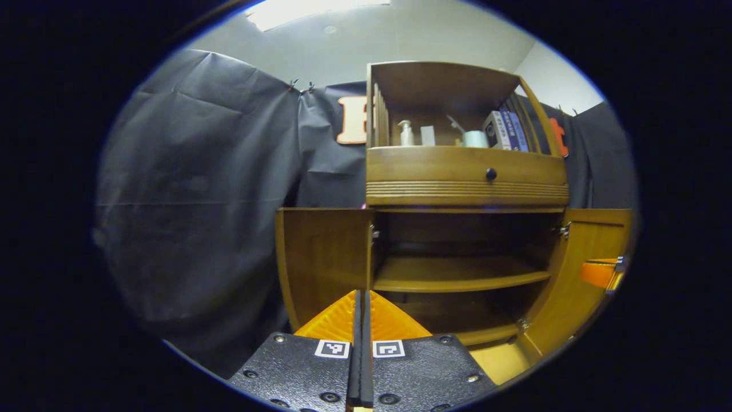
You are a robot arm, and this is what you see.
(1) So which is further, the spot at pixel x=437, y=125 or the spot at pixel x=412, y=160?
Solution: spot at pixel x=437, y=125
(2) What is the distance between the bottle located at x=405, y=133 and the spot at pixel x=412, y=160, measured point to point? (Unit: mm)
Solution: 189
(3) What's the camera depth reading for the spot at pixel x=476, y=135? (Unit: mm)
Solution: 268
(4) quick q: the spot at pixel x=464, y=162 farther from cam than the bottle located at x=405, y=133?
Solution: Nope.
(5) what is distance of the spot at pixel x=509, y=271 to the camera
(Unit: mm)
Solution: 251
